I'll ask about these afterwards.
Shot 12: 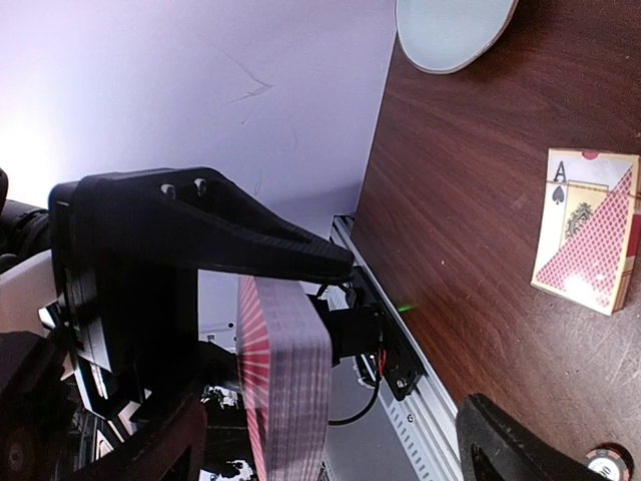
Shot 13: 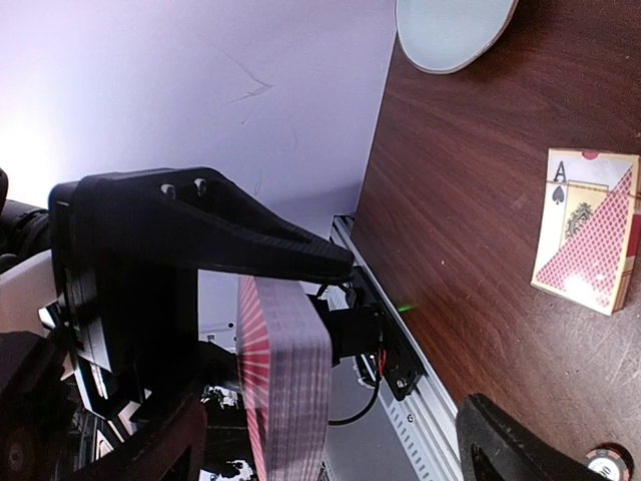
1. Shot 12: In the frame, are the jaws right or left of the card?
left
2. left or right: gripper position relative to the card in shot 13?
left
